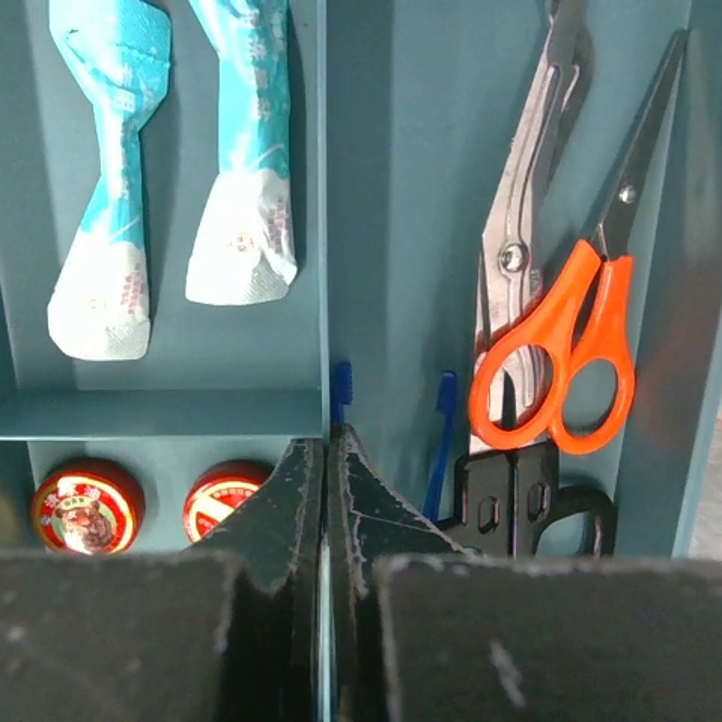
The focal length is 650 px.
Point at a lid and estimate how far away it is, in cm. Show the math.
Pixel: (91, 503)
Edges: (32, 506), (143, 506)
Apparent size = 143 - 32 = 111 px
Physical size ~ 2.6 cm
Distance = focal length * physical size / apparent size = 650 * 2.6 / 111 = 15.2 cm
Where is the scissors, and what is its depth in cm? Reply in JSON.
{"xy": [534, 324], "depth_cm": 14.6}
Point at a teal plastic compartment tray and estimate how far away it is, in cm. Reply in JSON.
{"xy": [409, 66], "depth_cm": 13.6}
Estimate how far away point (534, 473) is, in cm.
15.8
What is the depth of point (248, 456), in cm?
15.9
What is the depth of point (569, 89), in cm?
13.7
